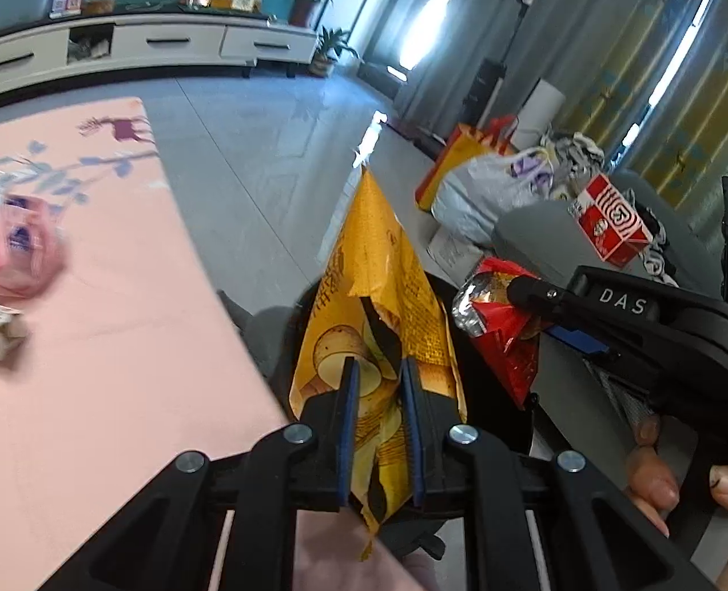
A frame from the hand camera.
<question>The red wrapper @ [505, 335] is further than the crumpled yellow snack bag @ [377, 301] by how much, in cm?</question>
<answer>Around 7.3 centimetres deeper.</answer>
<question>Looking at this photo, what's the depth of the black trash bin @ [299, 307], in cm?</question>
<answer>24.8 centimetres.</answer>
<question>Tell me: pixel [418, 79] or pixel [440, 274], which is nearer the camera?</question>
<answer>Pixel [440, 274] is the nearer one.</answer>
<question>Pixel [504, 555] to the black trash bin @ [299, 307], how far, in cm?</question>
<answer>About 22.0 centimetres.</answer>
